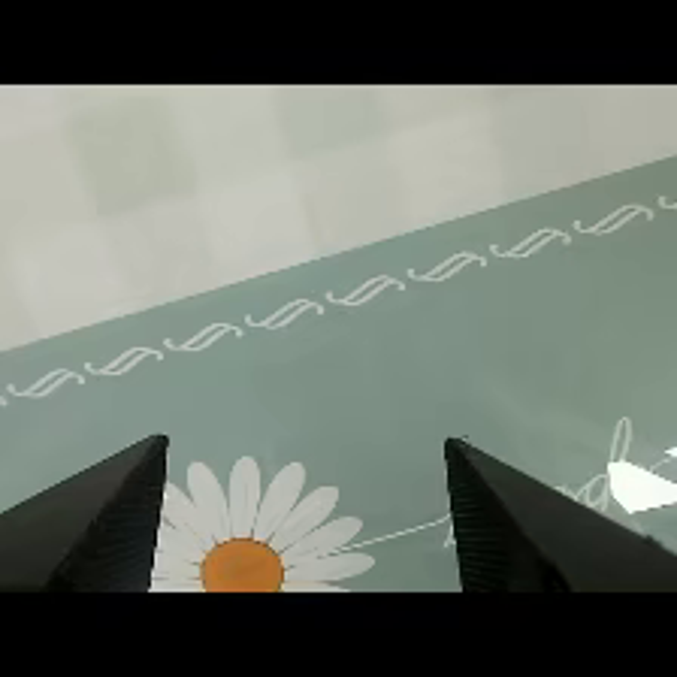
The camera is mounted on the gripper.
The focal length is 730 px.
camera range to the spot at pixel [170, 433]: 31.5 centimetres
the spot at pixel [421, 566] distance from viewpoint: 33.9 centimetres
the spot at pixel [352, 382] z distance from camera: 31.2 centimetres
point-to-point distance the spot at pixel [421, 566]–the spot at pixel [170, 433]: 13.2 centimetres
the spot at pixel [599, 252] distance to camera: 30.0 centimetres
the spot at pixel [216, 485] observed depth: 32.3 centimetres
